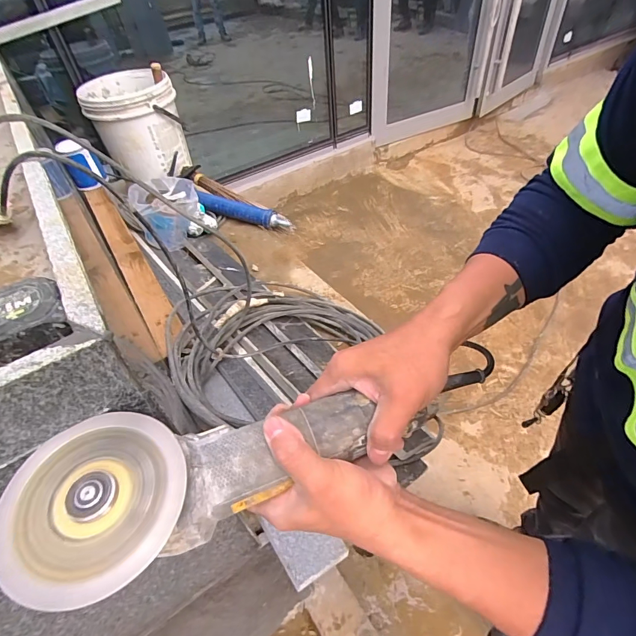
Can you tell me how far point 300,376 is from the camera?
2.466 feet

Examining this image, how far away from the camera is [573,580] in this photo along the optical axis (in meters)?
0.251

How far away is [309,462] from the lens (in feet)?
0.837

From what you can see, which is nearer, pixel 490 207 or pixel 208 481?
pixel 208 481

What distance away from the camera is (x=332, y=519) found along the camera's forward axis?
261 millimetres

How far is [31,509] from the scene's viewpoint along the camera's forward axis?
0.227 metres

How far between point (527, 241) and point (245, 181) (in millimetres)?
2211

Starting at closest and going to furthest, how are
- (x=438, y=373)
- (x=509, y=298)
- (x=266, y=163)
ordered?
(x=438, y=373), (x=509, y=298), (x=266, y=163)

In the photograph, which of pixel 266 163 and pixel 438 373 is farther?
pixel 266 163

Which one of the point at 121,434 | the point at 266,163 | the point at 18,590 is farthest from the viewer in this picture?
the point at 266,163

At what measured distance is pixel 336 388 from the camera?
30.5 cm

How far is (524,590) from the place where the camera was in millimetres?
248

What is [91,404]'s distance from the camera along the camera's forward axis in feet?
0.851

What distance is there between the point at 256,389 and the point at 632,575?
1.959 feet

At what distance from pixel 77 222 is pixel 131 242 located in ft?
0.815

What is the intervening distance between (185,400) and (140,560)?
0.400 m

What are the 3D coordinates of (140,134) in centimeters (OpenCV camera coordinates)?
(-60.4, -62.3, 129.8)

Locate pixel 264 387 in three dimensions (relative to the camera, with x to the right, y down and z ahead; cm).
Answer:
(-10.6, 13.7, 75.4)

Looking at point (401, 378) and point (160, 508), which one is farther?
point (401, 378)

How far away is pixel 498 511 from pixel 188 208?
1268 mm

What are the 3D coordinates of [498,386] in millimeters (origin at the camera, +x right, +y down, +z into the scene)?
(687, 262, 1452)

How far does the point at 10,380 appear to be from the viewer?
21.9 cm

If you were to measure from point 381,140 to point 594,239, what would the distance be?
8.510 ft
